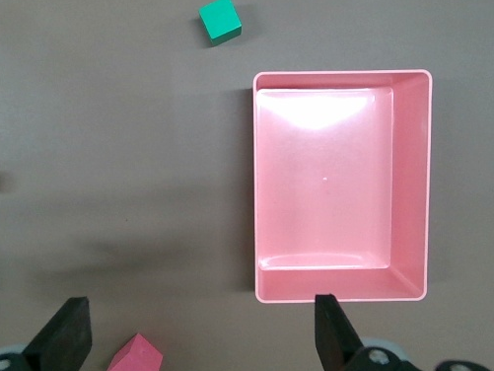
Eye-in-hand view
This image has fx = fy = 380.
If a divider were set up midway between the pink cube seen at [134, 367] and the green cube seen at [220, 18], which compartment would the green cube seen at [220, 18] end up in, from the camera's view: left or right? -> right
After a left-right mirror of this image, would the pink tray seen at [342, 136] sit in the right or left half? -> left
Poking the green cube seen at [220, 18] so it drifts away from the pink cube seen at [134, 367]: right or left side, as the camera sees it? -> left
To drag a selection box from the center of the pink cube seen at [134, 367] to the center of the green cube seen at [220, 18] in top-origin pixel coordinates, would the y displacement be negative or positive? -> negative
